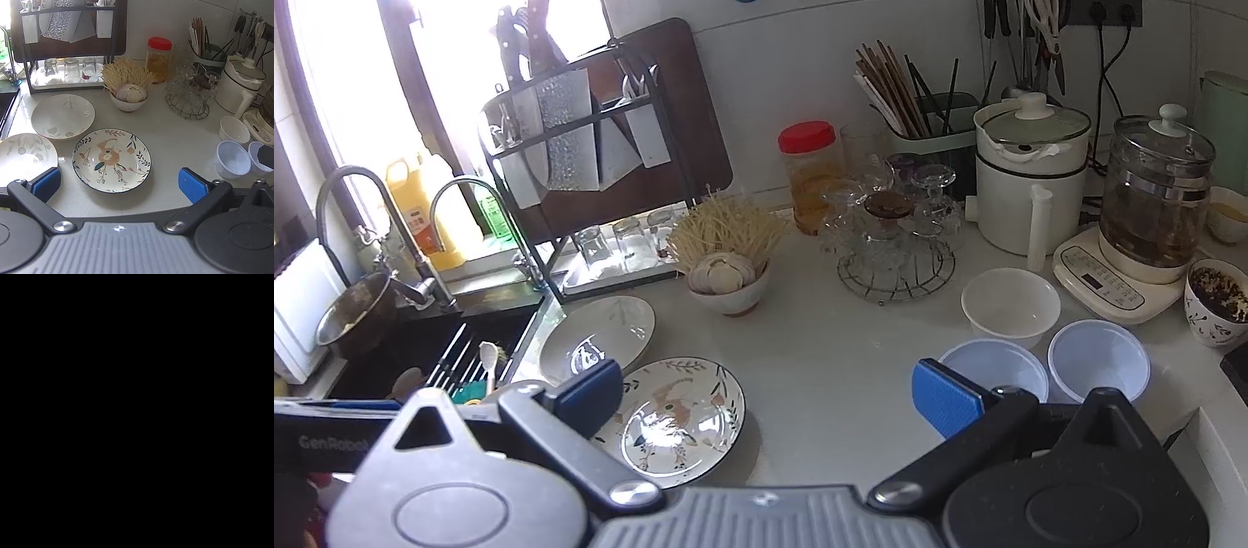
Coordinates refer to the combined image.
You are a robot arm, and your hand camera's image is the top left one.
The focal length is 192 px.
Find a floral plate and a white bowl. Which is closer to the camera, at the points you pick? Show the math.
Floral plate: at (112, 159), depth ≈ 47.1 cm
White bowl: at (234, 129), depth ≈ 58.3 cm
Compare the depths: 47.1 < 58.3
Answer: floral plate
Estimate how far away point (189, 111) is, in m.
0.633
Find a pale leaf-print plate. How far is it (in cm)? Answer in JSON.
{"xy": [62, 116], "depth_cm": 56.2}
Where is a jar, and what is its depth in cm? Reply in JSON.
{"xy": [159, 59], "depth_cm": 69.1}
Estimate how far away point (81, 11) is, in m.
0.470
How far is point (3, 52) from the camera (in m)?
0.700
